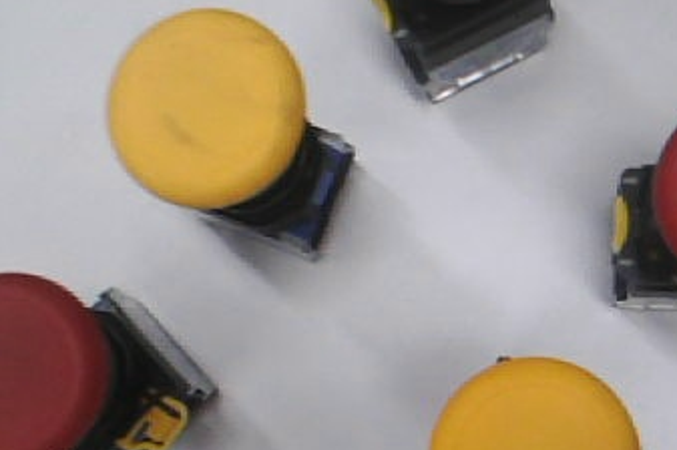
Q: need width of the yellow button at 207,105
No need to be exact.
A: Approx. 37 millimeters.
